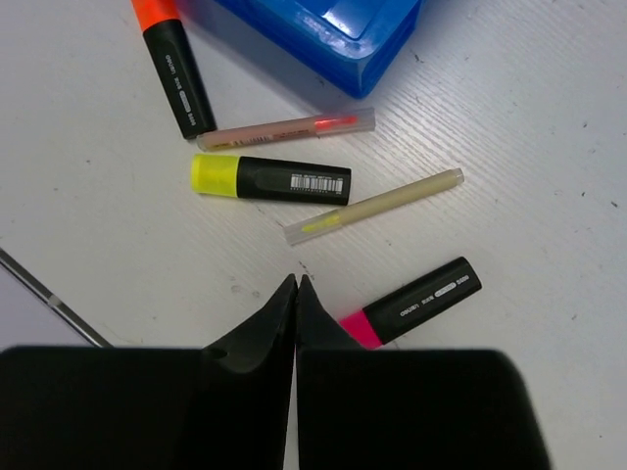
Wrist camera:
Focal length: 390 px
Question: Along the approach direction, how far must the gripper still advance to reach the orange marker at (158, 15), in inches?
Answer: 7.3in

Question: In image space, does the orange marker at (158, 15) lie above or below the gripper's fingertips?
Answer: Above

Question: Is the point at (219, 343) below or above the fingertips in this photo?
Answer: Below

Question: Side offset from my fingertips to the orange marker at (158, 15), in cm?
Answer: Left 9.5cm

